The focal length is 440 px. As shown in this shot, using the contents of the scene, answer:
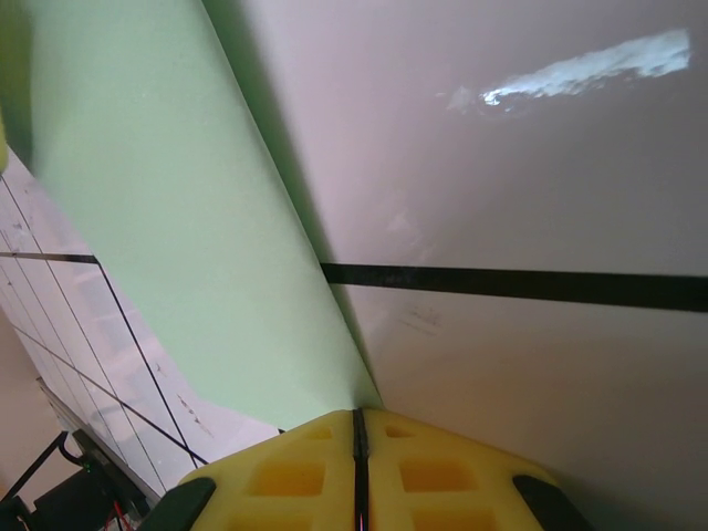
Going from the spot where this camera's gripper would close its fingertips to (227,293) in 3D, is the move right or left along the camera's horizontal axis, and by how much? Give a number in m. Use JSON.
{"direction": "left", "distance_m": 0.033}

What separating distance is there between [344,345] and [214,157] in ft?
0.147

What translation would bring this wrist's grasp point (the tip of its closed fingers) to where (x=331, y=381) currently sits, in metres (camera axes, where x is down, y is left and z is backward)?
(-0.011, 0.007, 0.000)

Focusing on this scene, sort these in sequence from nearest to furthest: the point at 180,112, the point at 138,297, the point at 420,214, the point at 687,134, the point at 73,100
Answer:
the point at 687,134, the point at 420,214, the point at 180,112, the point at 73,100, the point at 138,297

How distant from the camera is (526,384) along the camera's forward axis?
62 millimetres

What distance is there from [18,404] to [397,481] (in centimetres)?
80.8

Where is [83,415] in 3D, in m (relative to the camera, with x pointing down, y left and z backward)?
(0.152, 0.284, -0.454)

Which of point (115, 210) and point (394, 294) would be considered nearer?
point (394, 294)

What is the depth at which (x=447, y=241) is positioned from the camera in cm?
6.1

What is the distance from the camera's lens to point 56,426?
701mm

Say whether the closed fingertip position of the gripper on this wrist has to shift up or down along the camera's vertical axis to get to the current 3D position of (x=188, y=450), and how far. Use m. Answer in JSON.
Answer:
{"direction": "down", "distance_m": 0.054}

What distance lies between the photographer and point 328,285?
81mm

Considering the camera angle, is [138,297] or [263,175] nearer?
[263,175]

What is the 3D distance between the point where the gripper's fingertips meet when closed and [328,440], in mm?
20

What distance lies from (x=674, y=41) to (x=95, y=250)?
0.599 ft

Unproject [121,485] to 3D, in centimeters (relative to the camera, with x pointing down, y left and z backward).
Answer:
(20.9, 22.6, -42.1)

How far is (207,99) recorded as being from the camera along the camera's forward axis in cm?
8.1

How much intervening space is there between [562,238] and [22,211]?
0.905 feet

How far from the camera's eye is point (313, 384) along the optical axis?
99 millimetres

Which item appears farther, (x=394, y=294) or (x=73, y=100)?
(x=73, y=100)

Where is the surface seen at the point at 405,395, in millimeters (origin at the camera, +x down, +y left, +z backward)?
(23, -10, -82)

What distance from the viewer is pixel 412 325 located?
73 millimetres

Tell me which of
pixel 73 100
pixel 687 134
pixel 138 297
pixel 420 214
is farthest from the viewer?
pixel 138 297

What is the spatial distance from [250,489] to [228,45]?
71mm

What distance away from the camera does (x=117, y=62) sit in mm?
98

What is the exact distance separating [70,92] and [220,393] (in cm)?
10.0

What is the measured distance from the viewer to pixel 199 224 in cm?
10.1
